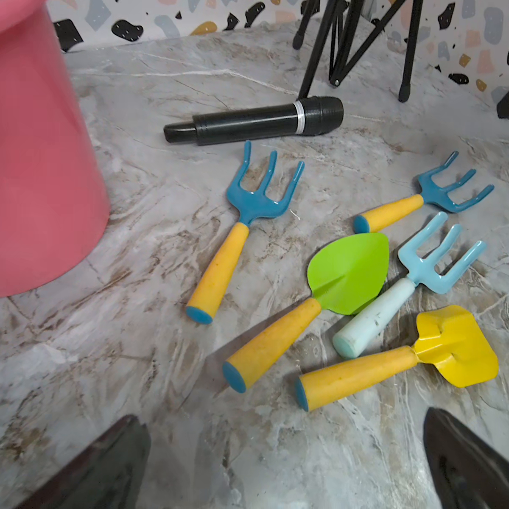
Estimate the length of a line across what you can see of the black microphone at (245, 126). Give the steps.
Real size: about 23.2 cm
Edges: (165, 139), (343, 111)
Size in the image = sqrt((343 - 165)^2 + (139 - 111)^2) = 180 px
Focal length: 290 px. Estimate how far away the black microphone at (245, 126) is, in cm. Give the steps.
Depth = focal length * real size / size in the image = 290 * 23.2 / 180 = 37.4 cm
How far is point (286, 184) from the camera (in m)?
0.35
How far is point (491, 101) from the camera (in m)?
0.60
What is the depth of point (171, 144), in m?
0.35
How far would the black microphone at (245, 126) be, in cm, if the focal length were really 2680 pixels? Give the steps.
Depth = focal length * real size / size in the image = 2680 * 23.2 / 180 = 345.4 cm
